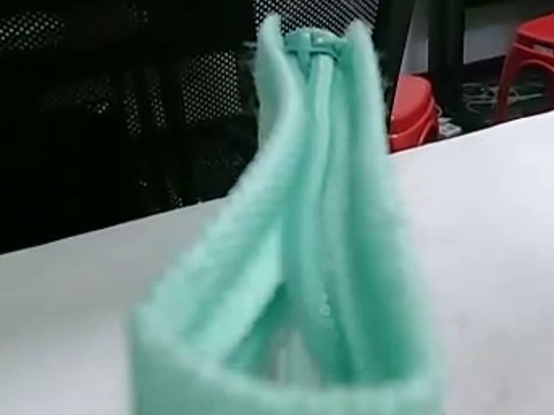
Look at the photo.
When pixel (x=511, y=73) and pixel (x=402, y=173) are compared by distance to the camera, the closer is pixel (x=402, y=173).
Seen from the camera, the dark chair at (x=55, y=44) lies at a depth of 49.1cm.
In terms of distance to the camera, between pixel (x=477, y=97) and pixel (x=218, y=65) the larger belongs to pixel (x=477, y=97).
